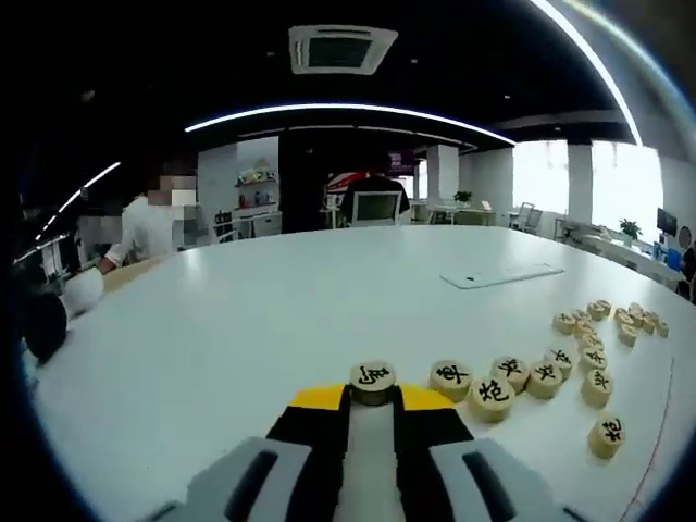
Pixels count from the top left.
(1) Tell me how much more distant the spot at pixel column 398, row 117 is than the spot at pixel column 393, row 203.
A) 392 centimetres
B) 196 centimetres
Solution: B
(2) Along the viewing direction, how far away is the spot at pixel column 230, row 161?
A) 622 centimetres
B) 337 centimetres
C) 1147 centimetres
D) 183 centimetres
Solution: B
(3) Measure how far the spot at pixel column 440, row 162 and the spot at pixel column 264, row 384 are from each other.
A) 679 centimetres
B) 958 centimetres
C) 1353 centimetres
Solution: A
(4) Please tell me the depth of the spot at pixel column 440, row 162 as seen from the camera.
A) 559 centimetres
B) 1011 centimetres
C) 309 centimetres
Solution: A
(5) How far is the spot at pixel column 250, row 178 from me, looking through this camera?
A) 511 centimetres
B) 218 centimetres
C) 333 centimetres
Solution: C
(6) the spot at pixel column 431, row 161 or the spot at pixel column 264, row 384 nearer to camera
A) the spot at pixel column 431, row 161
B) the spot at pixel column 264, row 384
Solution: B
